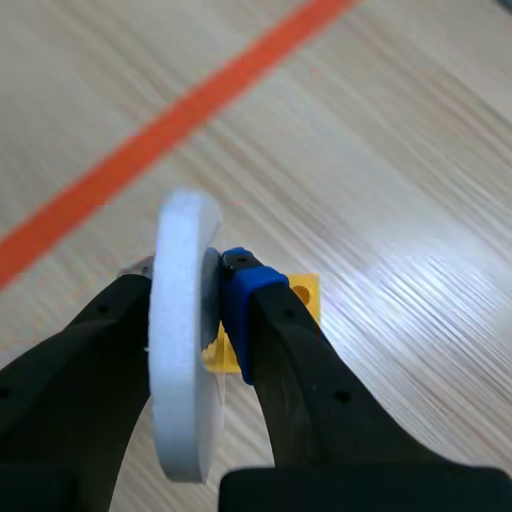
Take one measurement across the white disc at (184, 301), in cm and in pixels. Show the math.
Real size ≈ 6.1 cm
Opposite edges: (183, 191), (187, 481)
Size in pixels = √((187 − 183)² + (481 − 191)²) = 290 px
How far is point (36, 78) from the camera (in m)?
0.229
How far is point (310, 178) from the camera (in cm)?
23.2
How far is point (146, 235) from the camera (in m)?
0.211
